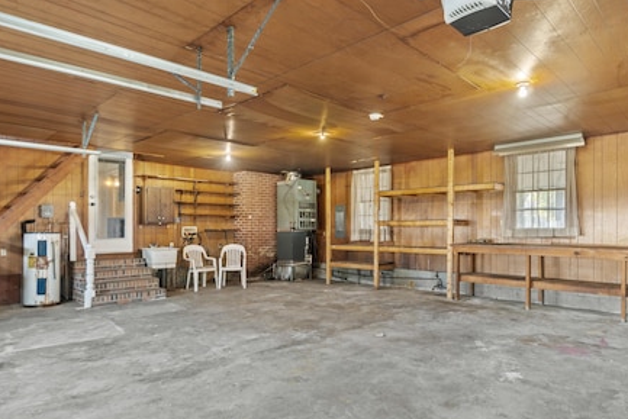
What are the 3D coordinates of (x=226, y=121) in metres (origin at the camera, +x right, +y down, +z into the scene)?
(-1.22, -1.21, 5.79)

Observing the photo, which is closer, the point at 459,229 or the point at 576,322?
the point at 576,322

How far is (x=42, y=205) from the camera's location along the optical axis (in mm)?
7279

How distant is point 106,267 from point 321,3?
6551 mm

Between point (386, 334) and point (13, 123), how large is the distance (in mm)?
6095

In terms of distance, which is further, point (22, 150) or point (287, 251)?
point (287, 251)

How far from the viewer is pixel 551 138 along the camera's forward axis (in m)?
6.82

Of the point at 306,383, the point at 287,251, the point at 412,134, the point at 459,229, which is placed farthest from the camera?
the point at 287,251

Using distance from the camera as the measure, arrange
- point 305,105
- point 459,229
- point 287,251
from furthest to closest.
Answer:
1. point 287,251
2. point 459,229
3. point 305,105

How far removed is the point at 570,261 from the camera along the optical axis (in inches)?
271

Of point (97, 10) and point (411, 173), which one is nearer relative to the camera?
point (97, 10)

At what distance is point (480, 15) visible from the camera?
2.35 meters

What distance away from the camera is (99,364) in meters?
3.76

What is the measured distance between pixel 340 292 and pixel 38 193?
18.5 feet

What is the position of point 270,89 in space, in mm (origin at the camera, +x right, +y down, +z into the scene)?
(-470, -1274, 4484)

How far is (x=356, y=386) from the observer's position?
127 inches

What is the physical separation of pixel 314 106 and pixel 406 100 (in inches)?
43.6

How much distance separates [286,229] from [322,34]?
747 cm

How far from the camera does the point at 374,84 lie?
4374 mm

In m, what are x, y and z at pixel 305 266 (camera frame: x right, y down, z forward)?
(-0.23, 1.49, 10.48)

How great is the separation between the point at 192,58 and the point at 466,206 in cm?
630

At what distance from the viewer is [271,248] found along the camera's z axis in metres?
10.9

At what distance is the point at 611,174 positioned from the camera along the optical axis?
21.7 ft
